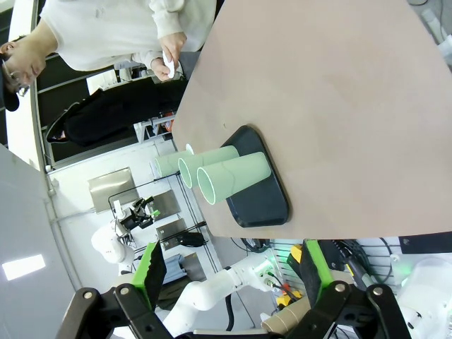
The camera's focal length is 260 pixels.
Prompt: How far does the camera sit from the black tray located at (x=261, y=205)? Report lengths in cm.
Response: It's 69.5 cm away.

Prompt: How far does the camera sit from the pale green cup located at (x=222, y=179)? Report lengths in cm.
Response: It's 53.1 cm away.

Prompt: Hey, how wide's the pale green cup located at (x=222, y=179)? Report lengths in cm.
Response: Maybe 7.4 cm.

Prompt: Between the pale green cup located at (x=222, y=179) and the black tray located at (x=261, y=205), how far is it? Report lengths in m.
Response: Around 0.208 m, point to point.

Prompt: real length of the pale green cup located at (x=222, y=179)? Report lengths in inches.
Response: About 6.6 in, I think.

